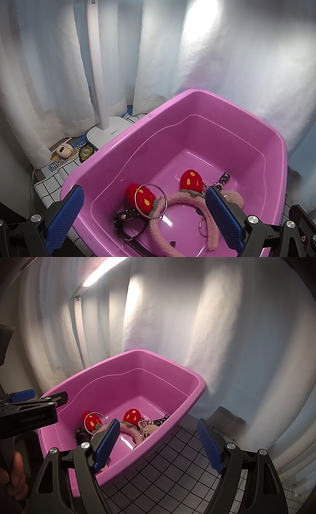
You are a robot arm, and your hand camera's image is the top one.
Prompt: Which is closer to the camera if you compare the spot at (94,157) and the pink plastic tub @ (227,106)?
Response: Should be the spot at (94,157).

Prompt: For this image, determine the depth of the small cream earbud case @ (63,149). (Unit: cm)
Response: It's 37.8 cm away.

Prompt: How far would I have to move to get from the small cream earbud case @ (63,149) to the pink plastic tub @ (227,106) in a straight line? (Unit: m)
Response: Looks like 0.438 m.

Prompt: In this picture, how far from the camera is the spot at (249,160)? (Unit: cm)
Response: Close to 32.0 cm.

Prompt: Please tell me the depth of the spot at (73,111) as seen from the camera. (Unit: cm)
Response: I'd estimate 37.1 cm.

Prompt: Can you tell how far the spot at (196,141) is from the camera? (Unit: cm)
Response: 39.8 cm.

